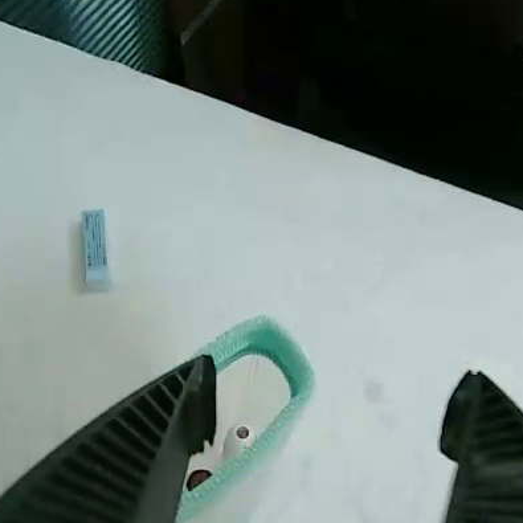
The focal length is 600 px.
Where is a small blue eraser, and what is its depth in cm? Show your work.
Pixel: (98, 278)
Opposite edges: (93, 211), (98, 289)
Size in the image = sqrt((98 - 93)^2 + (289 - 211)^2) = 78 px
True size ≈ 5.8 cm
Depth = focal length * true size / size in the image = 600 * 5.8 / 78 = 44.6 cm
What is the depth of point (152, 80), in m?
0.509
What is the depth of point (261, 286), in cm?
41.8
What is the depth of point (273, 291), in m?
0.417
